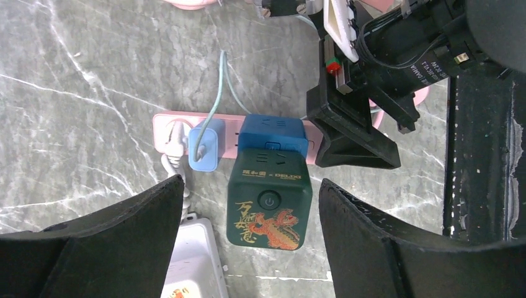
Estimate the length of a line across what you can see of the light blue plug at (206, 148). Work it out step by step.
True size ≈ 4.1 cm
Edges: (206, 171), (207, 127)
Size in pixels = √((207 - 206)² + (171 - 127)²) = 44 px
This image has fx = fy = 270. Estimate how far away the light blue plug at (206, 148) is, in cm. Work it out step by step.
Distance from the camera = focal length · true size / size in pixels = 270 · 4.1 / 44 = 25.2 cm
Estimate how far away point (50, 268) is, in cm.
5.5
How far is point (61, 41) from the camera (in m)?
0.325
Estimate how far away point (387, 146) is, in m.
0.203
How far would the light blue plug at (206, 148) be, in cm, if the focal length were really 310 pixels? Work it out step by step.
Distance from the camera = focal length · true size / size in pixels = 310 · 4.1 / 44 = 28.9 cm
